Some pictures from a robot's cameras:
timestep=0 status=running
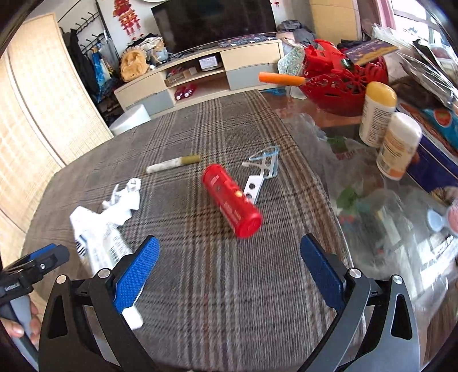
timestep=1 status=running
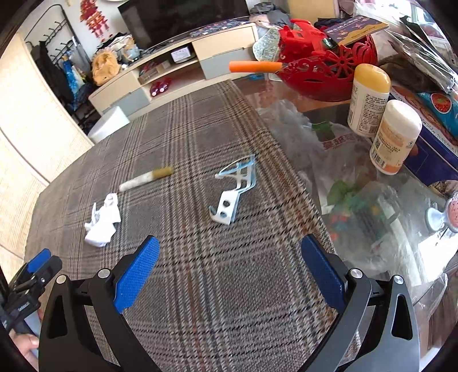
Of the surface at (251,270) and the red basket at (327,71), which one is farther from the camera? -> That would be the red basket at (327,71).
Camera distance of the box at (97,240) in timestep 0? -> I'd estimate 170 millimeters.
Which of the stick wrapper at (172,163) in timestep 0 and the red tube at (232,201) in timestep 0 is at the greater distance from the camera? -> The stick wrapper.
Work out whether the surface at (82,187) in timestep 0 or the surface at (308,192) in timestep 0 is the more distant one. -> The surface at (82,187) in timestep 0, it's more distant.
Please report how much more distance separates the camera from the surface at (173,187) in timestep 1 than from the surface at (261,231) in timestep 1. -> By about 62 millimeters.
